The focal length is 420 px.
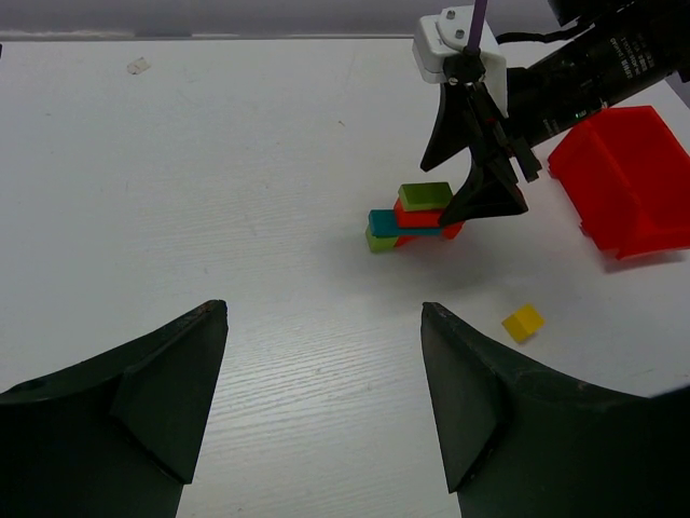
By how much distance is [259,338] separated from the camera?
390mm

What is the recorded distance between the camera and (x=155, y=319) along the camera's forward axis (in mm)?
383

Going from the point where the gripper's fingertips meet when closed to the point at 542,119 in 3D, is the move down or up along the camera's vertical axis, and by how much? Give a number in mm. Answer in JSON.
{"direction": "up", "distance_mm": 124}

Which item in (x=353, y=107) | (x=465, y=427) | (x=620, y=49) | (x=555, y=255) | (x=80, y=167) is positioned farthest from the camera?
(x=353, y=107)

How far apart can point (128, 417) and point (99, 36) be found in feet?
2.19

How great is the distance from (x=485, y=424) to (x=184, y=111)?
1.708 feet

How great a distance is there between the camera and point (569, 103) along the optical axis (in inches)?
12.00

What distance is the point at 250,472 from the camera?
0.34 meters

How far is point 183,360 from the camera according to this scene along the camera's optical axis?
4.34 inches

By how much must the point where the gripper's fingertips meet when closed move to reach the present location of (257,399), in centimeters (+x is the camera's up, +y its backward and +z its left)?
(-10.1, -21.4, 6.3)

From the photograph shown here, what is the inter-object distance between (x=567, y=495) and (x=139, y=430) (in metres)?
0.08

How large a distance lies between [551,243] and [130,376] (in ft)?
1.67

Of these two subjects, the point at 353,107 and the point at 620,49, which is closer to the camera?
the point at 620,49

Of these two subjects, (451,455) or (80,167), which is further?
(80,167)

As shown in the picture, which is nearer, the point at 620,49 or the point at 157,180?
the point at 620,49

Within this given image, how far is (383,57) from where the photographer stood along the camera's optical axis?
61.2cm

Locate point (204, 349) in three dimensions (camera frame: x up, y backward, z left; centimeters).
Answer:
(-2.6, -12.6, 4.0)

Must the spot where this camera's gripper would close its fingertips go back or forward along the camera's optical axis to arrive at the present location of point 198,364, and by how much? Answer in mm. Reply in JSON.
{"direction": "back", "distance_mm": 28}

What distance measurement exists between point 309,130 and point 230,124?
9.6cm

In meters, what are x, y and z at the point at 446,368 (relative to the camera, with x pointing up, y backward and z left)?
(-0.028, -0.112, -0.029)

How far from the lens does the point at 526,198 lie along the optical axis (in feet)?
1.72

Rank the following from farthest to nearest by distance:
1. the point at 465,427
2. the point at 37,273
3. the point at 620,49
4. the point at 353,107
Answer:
the point at 353,107 → the point at 37,273 → the point at 620,49 → the point at 465,427

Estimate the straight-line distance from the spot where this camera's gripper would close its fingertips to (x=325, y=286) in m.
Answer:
0.28

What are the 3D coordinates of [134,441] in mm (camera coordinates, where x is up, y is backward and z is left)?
(-36, -84, 41)

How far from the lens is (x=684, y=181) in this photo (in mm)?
500

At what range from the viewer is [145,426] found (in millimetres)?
89

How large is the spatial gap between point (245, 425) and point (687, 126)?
2.554 ft
